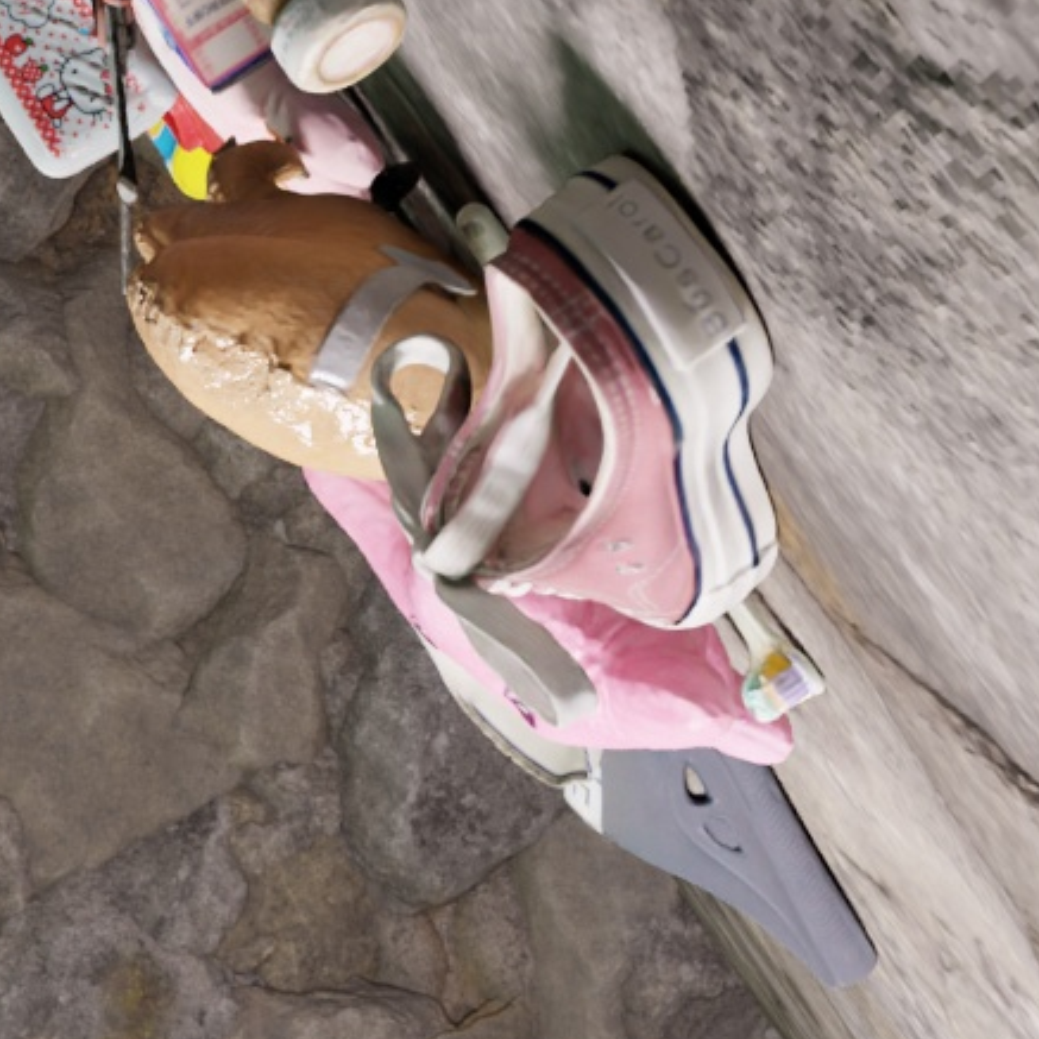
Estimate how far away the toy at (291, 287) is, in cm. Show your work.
Opposite edges: (132, 226), (383, 477)
Physical size parallel to the image plane ~ 12.4 cm
Apparent size = sqrt((383 - 132)**2 + (477 - 226)**2) = 355 px
Focal length ~ 2180 px
Distance = focal length * physical size / apparent size = 2180 * 12.4 / 355 = 76.1 cm
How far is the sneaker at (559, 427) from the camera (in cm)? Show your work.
Opposite edges: (631, 157), (634, 622)
Physical size parallel to the image plane ~ 11.8 cm
Apparent size = sqrt((634 - 631)**2 + (622 - 157)**2) = 465 px
Distance = focal length * physical size / apparent size = 2180 * 11.8 / 465 = 55.3 cm
